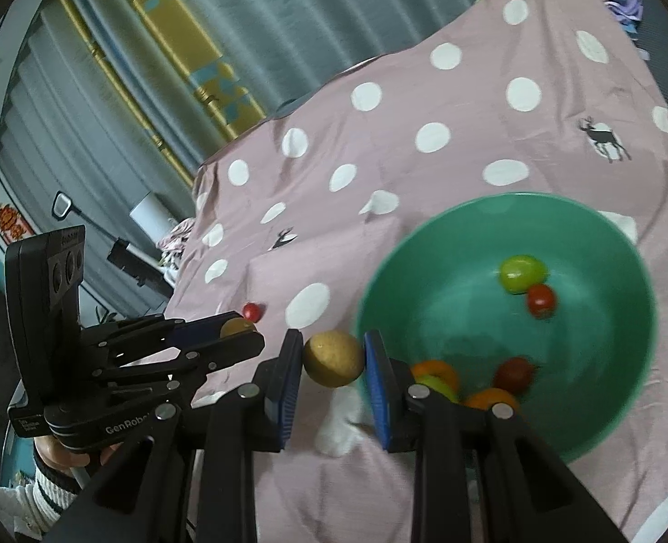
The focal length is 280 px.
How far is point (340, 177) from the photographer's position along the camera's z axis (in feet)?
1.845

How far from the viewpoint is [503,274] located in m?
0.210

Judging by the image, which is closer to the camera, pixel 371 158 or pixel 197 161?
pixel 371 158

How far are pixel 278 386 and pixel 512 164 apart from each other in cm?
41.3

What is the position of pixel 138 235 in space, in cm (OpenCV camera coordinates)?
(-123.5, -22.2, 143.4)

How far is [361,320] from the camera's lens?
19.3cm

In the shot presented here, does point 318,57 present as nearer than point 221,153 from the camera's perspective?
No

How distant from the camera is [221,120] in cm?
92.6

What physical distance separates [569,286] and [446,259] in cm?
11.9

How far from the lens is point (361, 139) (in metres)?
0.544

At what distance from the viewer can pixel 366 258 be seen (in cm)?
34.8

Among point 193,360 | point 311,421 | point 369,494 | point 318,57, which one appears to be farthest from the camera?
point 318,57

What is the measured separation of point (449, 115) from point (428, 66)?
0.424ft

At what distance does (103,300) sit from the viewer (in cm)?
194.6

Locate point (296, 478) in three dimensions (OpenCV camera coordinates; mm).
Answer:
(-30, 164, 175)

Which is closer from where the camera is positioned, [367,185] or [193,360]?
[193,360]

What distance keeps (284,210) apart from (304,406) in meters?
0.480

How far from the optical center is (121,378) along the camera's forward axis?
104mm

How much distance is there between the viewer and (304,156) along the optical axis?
62.0 cm

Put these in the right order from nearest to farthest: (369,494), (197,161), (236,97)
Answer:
1. (369,494)
2. (236,97)
3. (197,161)

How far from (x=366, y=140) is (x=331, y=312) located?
1.280 ft

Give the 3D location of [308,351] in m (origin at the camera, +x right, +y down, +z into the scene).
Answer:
(-0.011, 0.033, 0.113)

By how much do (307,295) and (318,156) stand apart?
37.6 centimetres
